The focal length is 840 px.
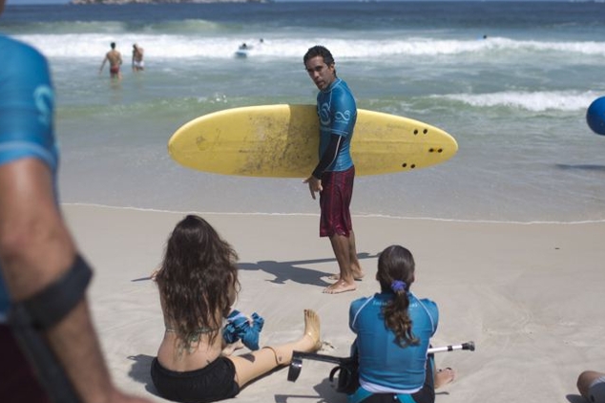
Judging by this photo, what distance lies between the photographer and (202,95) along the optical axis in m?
17.7

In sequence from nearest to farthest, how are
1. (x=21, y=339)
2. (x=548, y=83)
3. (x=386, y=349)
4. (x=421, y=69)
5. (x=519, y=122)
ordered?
(x=21, y=339) < (x=386, y=349) < (x=519, y=122) < (x=548, y=83) < (x=421, y=69)

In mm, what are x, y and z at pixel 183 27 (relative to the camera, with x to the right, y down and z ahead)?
(-6257, -9218, 44981)

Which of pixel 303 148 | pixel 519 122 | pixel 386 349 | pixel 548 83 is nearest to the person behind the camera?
pixel 386 349

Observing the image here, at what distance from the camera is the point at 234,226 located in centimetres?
775

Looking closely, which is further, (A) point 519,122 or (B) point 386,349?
(A) point 519,122

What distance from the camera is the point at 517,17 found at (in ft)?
209

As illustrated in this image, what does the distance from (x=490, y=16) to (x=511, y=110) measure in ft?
173

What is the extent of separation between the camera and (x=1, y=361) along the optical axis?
1.51m

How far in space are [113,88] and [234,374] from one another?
15.5m

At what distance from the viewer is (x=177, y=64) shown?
26082 mm

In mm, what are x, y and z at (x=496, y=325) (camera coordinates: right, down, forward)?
(1230, 784, 5265)

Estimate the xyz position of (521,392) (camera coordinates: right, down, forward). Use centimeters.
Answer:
(113, 99, 429)

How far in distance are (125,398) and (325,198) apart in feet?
15.9

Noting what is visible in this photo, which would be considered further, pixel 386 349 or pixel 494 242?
pixel 494 242

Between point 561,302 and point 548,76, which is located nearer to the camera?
point 561,302

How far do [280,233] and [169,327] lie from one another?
3.29 meters

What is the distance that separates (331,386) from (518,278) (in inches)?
88.3

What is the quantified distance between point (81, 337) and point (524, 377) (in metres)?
3.53

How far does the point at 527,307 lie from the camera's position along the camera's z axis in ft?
18.3

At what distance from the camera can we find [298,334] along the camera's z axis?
17.2ft

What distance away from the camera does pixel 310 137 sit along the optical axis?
7.12 meters

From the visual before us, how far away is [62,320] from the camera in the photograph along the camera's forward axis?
1349mm
